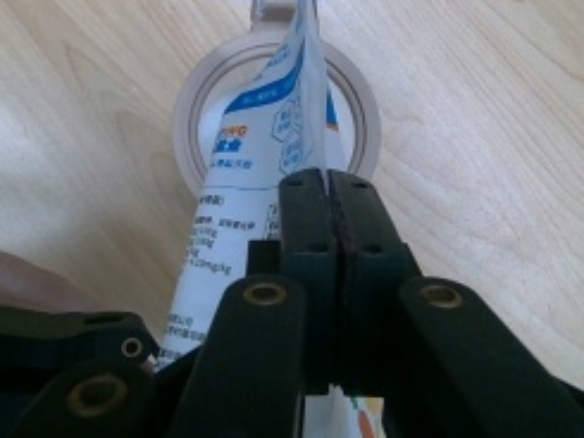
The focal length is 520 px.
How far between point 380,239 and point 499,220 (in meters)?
0.24

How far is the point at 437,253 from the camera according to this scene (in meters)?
0.30

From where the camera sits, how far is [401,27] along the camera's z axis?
0.29 meters

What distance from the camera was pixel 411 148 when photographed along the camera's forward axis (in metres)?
0.29

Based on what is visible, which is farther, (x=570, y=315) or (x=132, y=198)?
(x=570, y=315)

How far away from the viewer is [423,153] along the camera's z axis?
0.30 metres

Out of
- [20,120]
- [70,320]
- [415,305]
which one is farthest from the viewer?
[20,120]

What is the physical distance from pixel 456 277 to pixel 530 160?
81 millimetres

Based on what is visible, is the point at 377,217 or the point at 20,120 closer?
the point at 377,217

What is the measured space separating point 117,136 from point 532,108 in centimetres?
23.7

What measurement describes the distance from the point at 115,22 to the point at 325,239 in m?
0.24

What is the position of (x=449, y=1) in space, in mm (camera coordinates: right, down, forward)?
(91, -126, 296)

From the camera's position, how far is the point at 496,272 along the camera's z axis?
0.988 feet

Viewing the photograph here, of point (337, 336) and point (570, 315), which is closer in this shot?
point (337, 336)

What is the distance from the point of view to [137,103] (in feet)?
0.91

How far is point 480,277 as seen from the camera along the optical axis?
0.985ft

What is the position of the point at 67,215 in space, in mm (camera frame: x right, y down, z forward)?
(-121, -2, 276)

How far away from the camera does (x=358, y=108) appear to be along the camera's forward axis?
198 millimetres

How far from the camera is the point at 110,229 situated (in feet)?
0.91

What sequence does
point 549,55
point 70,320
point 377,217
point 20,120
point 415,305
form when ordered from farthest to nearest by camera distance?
point 549,55
point 20,120
point 70,320
point 377,217
point 415,305

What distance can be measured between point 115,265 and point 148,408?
0.23 m

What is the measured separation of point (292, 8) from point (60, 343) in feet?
0.45

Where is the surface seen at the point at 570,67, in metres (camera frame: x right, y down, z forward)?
(0.164, -0.089, 0.304)
